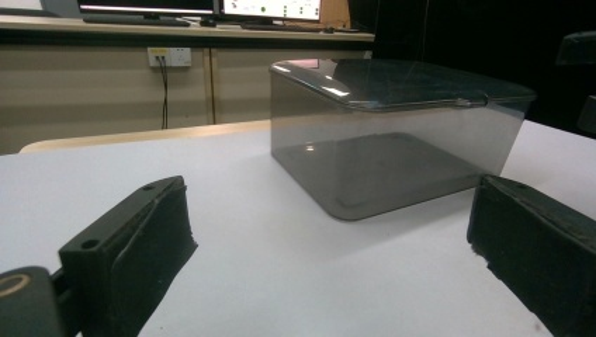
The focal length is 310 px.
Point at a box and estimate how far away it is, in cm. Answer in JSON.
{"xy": [392, 132], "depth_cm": 23.0}
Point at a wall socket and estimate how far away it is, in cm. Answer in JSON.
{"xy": [169, 56], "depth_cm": 127.8}
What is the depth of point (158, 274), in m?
0.08
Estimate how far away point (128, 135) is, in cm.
44.2
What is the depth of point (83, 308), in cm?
6.1
